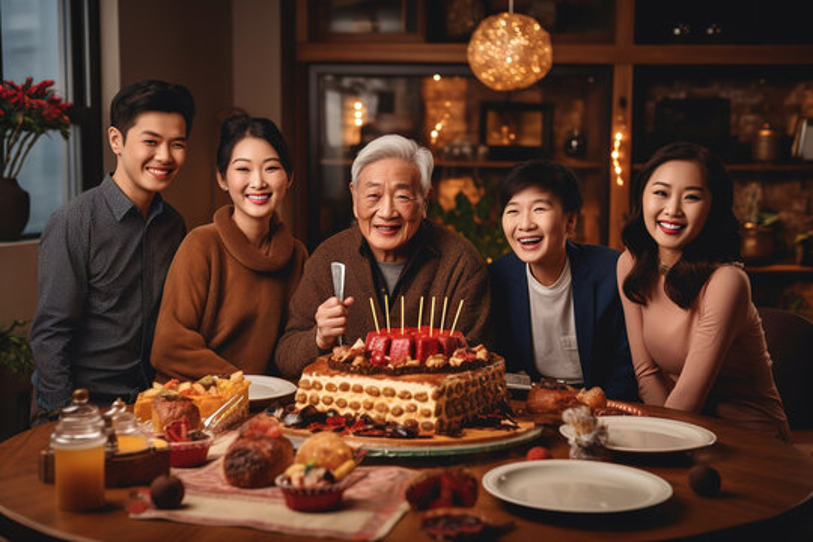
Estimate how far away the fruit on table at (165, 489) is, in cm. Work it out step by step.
Edge pixels: (149, 491), (185, 491)
Actual size ~ 5.5 cm
Size in the image = 185 - 149 = 36 px
Focal length ~ 850 px
Distance = focal length * actual size / size in the image = 850 * 5.5 / 36 = 129.9 cm
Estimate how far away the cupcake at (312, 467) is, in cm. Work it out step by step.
Edge pixels: (345, 439), (292, 510)
Actual size ~ 13.5 cm
Size in the image = sqrt((345 - 292)**2 + (510 - 439)**2) = 89 px
Distance = focal length * actual size / size in the image = 850 * 13.5 / 89 = 128.9 cm
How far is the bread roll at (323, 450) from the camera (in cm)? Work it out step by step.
Edge pixels: (299, 446), (353, 456)
Actual size ~ 9.1 cm
Size in the image = sqrt((353 - 299)**2 + (456 - 446)**2) = 55 px
Distance = focal length * actual size / size in the image = 850 * 9.1 / 55 = 140.6 cm
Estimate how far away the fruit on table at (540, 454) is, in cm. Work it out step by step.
Edge pixels: (525, 454), (551, 453)
Actual size ~ 4.7 cm
Size in the image = sqrt((551 - 525)**2 + (454 - 453)**2) = 26 px
Distance = focal length * actual size / size in the image = 850 * 4.7 / 26 = 153.7 cm
